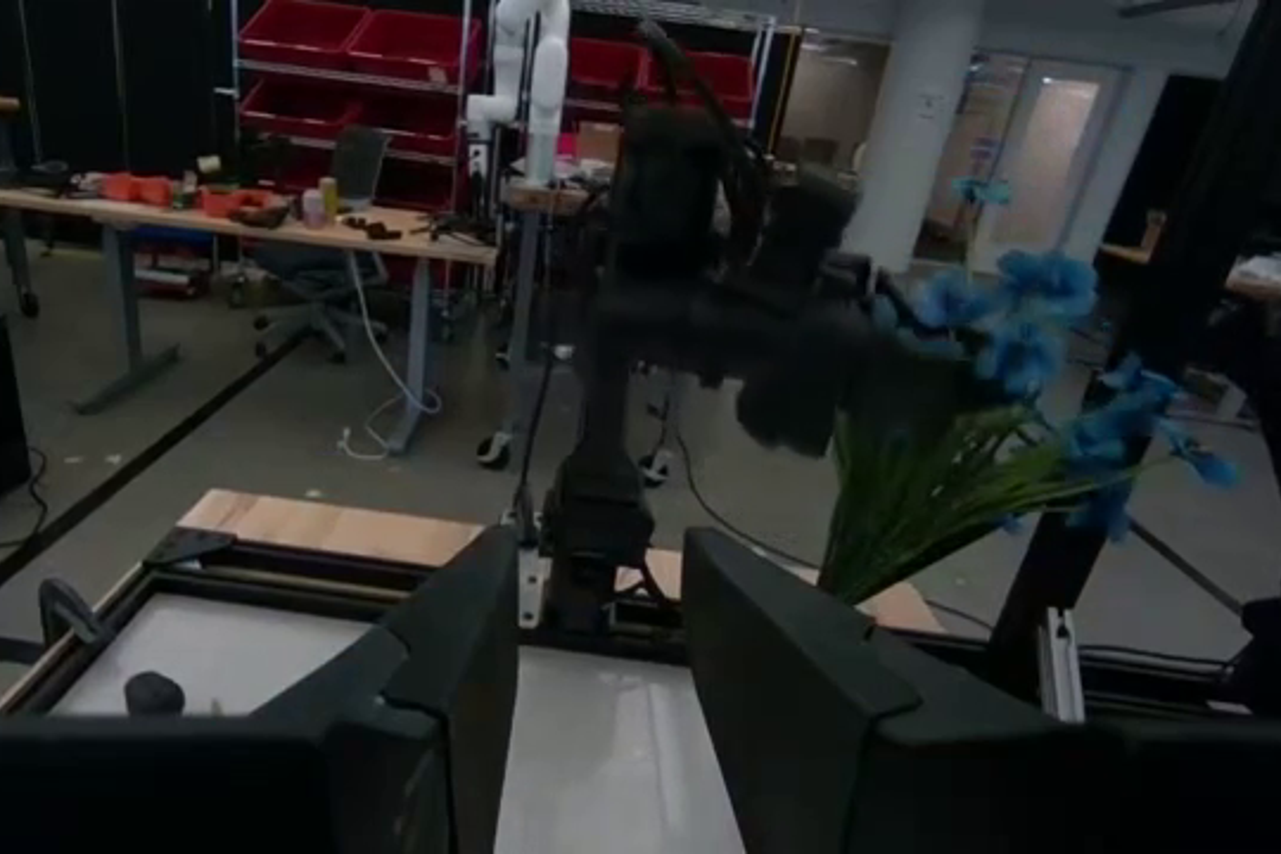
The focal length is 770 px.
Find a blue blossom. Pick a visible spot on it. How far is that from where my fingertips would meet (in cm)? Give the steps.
Where the fingertips would meet: pixel (610, 568), depth: about 11.0 cm
Blue blossom: pixel (1021, 354), depth: about 35.8 cm
Forward = object depth - fingertip depth = 35.8 - 11.0 = 24.8 cm
Right of the fingertips: about 21.6 cm
Down from the fingertips: about -5.6 cm
Total distance = sqrt(forward^2 + right^2 + down^2) = sqrt(24.8^2 + 21.6^2 + (-5.6)^2) = 33.4 cm
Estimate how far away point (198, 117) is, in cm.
385.0
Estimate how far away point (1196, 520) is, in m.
3.124
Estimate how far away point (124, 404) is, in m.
3.056
